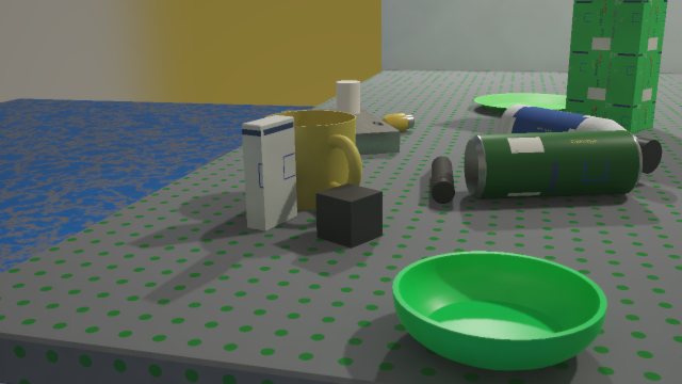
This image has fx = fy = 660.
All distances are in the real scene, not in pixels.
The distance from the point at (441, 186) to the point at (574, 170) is 11 cm.
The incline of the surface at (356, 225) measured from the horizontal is 90°.
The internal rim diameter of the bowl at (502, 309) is 9 cm.
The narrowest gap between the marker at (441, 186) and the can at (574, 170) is 1 cm.
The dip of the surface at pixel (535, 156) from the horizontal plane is 60°.
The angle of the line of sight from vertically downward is 74°.
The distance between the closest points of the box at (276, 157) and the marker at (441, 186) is 11 cm.
